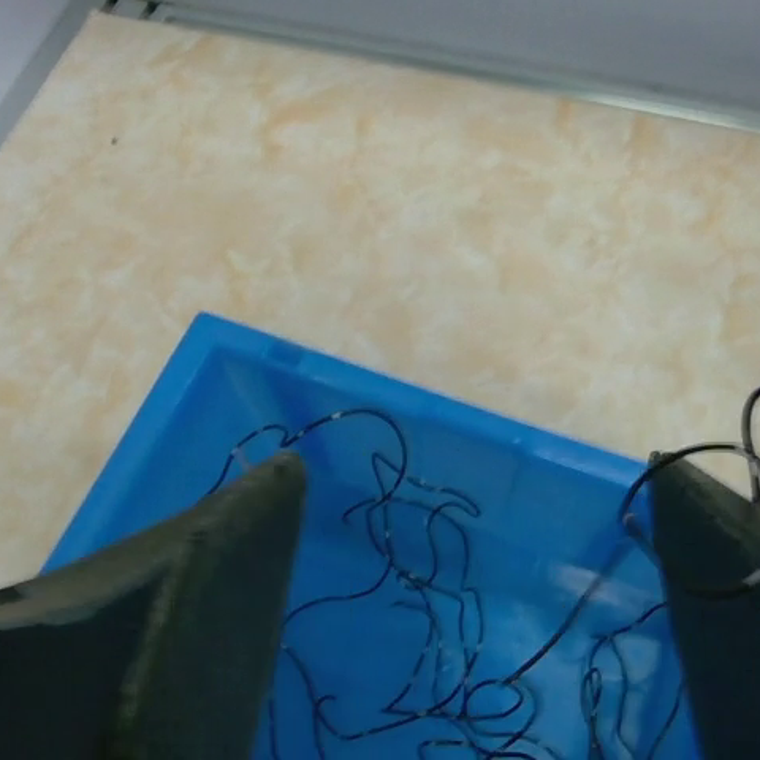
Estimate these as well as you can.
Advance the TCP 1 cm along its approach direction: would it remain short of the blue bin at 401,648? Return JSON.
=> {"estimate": true}
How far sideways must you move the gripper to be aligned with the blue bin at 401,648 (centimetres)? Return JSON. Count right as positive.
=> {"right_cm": -3}
